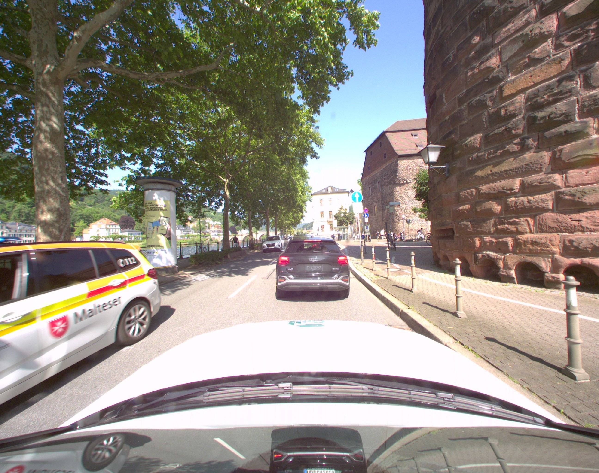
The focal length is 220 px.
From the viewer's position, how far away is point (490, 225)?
5.42m

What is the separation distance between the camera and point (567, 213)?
4.33 metres

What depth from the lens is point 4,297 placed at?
6.70ft

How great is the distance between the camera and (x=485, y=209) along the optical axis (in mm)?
5460

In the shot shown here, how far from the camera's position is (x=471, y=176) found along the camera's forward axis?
579 centimetres

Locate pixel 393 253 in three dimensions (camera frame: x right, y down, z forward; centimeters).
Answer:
(531, 110, 1330)

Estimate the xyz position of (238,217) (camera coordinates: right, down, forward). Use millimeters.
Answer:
(-11107, -2973, 38351)

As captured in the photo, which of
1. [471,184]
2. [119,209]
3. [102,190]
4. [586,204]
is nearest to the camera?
[586,204]

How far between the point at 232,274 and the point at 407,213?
118ft

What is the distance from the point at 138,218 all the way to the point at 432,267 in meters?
22.8

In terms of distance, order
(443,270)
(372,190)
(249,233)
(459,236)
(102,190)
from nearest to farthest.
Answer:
(459,236), (443,270), (102,190), (249,233), (372,190)

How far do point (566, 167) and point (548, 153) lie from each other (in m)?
0.40

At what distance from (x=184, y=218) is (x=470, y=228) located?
2059 cm

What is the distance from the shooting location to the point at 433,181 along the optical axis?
24.8 ft

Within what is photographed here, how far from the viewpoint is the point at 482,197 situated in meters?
5.58

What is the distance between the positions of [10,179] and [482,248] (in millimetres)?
19547

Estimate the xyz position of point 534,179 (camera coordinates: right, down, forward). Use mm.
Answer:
(4775, -1137, 4635)

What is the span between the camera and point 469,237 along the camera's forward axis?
233 inches

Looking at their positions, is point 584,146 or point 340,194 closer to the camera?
point 584,146

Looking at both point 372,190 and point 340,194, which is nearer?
point 372,190

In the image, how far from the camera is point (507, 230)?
5102 millimetres

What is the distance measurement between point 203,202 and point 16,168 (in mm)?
13387

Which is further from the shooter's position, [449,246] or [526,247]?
[449,246]
